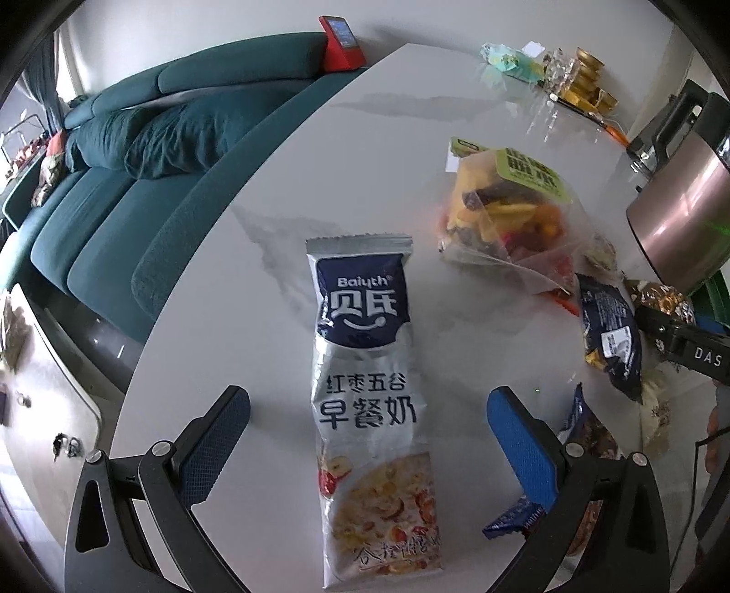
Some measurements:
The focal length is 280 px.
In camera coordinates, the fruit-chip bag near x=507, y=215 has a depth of 104 mm.
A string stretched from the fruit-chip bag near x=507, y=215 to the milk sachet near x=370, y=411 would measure 97 mm.
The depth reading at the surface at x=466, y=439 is 109 mm.
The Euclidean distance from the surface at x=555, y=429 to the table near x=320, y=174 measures 213 mm.
